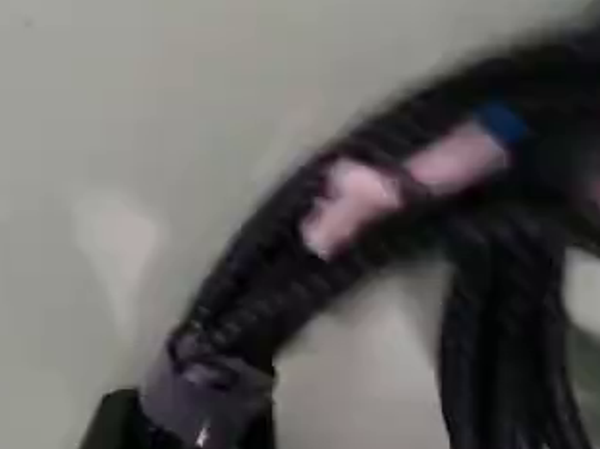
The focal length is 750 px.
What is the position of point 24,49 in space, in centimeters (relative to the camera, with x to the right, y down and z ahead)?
(-5.0, -3.2, 13.1)

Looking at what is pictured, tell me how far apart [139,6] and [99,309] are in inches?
2.38

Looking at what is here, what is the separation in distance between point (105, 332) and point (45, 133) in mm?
43

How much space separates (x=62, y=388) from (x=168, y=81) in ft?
0.223

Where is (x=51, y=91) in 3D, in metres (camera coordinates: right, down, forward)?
(-0.046, -0.025, 0.135)

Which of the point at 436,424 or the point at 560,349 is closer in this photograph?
the point at 560,349

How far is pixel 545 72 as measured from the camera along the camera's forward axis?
0.128 meters

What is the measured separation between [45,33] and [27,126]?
0.018m

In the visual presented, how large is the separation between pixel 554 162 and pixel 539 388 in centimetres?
4.7

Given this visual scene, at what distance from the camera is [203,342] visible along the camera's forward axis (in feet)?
0.423

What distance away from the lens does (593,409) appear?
0.558 feet

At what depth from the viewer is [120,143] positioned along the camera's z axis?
140 millimetres

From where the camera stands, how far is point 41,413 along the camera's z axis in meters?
0.155

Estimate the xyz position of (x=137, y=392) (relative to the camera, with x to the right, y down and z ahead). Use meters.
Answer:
(-0.032, 0.033, 0.148)

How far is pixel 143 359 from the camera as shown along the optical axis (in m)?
0.155

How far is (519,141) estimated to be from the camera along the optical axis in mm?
125

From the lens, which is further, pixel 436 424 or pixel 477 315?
pixel 436 424

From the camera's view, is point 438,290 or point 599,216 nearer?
point 599,216

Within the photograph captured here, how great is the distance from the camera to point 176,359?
0.129 m

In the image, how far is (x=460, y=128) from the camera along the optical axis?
0.125m
